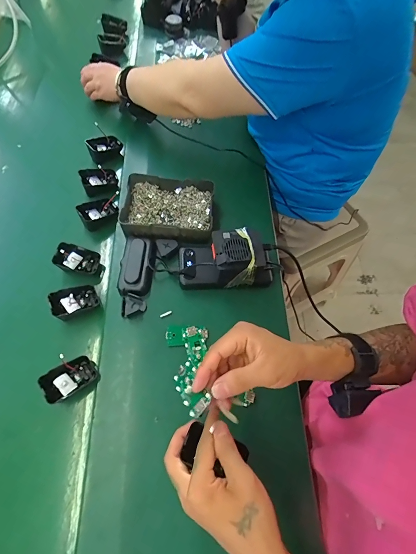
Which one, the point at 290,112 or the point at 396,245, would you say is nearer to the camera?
the point at 290,112

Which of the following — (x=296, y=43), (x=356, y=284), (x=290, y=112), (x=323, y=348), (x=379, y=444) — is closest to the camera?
(x=379, y=444)

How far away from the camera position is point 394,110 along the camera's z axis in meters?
0.558

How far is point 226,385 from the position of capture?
30.0 cm

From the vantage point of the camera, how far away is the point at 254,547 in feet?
0.842

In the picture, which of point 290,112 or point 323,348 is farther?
point 290,112

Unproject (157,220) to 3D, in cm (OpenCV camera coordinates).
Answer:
(-9.5, -10.7, 56.4)

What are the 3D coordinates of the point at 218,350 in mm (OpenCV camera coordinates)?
(11, 76, 311)

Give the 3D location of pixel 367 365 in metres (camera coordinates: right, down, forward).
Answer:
(0.195, 0.108, 0.367)

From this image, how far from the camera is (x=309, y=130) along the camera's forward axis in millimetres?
562

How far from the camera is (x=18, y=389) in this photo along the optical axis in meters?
0.583

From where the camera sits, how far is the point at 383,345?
1.265 ft

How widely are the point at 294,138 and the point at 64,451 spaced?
0.761 m

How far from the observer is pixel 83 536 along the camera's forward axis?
1.197ft

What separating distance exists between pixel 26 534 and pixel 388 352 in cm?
63.6

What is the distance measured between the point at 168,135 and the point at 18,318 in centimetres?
49.1

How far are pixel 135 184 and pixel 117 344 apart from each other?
0.980 ft

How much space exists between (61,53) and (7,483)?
4.907ft

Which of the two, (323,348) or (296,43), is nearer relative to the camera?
(323,348)

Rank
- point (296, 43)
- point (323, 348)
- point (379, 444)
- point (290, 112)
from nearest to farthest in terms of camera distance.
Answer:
point (379, 444) → point (323, 348) → point (296, 43) → point (290, 112)

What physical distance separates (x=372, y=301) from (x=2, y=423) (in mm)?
1318

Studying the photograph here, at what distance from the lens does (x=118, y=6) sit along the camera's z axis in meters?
1.060

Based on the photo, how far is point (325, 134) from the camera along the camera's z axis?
1.836 feet
